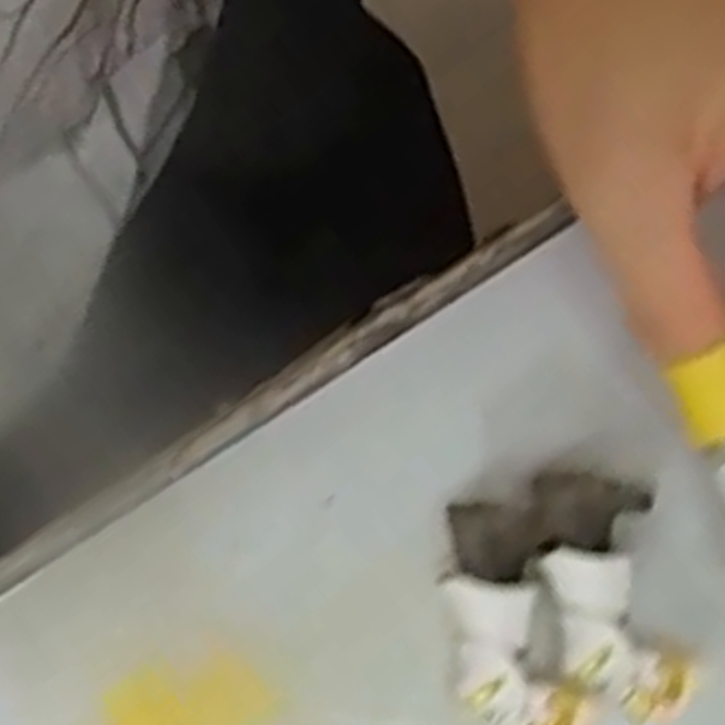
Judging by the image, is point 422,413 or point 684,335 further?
point 422,413

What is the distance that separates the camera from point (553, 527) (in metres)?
0.25

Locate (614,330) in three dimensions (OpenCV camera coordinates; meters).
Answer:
(0.053, -0.007, 0.276)

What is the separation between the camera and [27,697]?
267mm

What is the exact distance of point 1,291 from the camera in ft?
1.09

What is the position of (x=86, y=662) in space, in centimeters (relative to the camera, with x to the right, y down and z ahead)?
(-5.5, 6.0, 26.7)

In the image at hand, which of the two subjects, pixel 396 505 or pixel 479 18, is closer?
pixel 396 505

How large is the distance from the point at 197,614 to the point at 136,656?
1.4cm

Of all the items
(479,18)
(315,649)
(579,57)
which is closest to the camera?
(579,57)

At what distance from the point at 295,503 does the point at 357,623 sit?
1.08 inches

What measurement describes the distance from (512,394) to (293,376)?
48mm

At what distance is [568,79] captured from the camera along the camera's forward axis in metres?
0.25

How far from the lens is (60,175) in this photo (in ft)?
1.11

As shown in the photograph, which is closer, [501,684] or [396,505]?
[501,684]

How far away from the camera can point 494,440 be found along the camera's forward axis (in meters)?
0.28

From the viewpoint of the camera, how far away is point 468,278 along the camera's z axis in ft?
0.96

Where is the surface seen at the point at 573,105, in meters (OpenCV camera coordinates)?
(0.040, -0.049, 0.245)

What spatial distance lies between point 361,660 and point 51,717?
0.06 m

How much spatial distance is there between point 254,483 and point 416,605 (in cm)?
4.2

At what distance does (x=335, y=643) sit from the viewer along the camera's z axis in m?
0.27

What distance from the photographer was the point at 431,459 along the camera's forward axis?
27.9 centimetres

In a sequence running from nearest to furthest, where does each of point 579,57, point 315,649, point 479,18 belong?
point 579,57, point 315,649, point 479,18

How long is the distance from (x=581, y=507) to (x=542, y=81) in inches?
3.25
